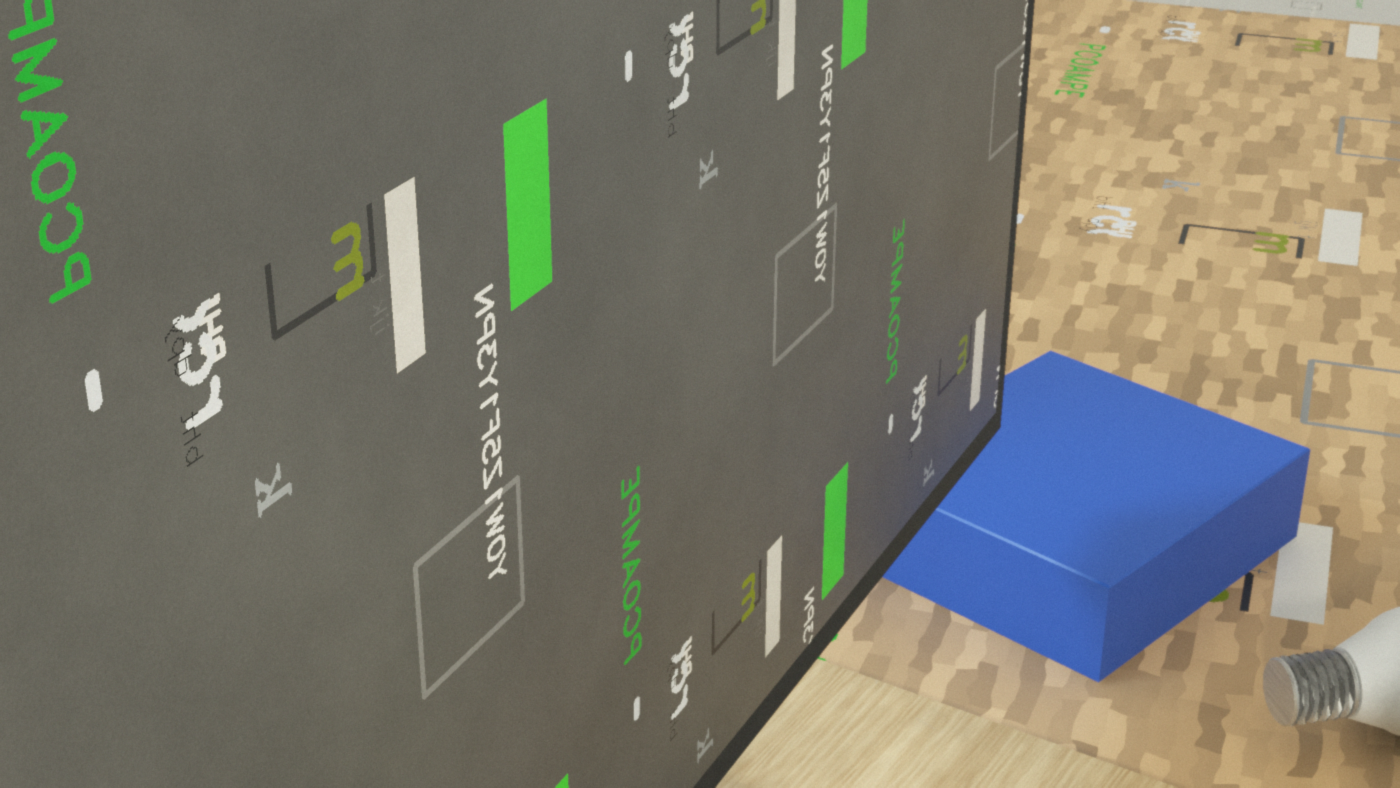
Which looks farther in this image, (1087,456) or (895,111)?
(1087,456)

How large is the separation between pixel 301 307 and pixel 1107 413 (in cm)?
59.5

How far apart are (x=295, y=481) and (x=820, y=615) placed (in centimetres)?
29.9

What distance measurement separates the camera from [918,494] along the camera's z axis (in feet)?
2.33

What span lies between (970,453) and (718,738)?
0.21 metres

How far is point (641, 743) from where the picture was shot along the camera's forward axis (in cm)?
54.1

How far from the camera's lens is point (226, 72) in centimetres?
33.1

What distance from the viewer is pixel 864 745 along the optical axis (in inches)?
30.17

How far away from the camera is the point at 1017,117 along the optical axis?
0.72 meters

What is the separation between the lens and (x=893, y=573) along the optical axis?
864mm

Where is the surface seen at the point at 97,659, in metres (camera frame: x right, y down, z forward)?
(-0.096, 0.042, 0.334)

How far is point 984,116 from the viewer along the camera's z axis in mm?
687

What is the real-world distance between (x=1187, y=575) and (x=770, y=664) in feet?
0.91

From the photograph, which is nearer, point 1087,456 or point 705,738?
point 705,738

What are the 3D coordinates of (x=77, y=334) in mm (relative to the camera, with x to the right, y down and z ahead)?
(-93, -9, 313)

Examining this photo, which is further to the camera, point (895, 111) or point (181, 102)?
point (895, 111)

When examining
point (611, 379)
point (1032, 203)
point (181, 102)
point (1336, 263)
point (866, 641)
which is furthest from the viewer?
point (1032, 203)

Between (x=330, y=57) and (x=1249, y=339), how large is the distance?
0.79 meters

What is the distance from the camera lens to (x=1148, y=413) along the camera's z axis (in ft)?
2.97

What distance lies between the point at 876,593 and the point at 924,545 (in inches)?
1.22

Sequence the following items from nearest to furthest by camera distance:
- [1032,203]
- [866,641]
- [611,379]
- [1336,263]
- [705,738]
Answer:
[611,379], [705,738], [866,641], [1336,263], [1032,203]

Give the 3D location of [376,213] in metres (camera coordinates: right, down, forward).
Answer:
(-0.058, -0.033, 0.378)

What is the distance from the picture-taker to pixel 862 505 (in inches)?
25.98
